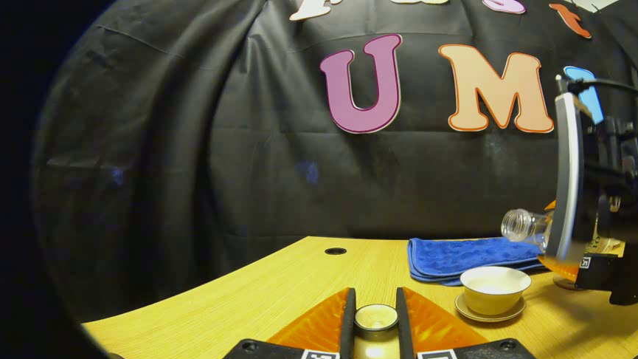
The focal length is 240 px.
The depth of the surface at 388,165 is 0.621 metres.
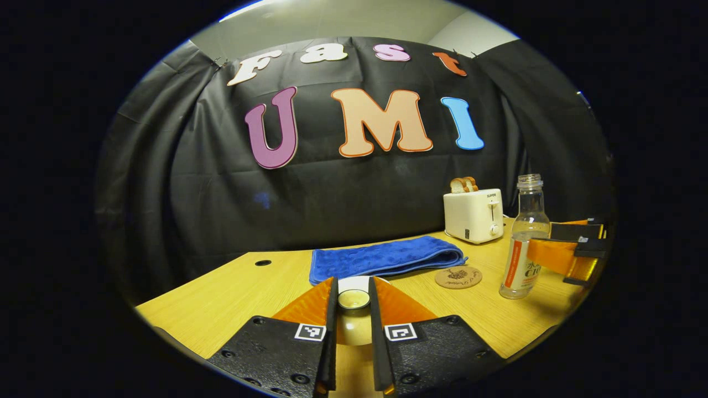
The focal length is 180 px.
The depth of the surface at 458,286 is 0.217 metres.
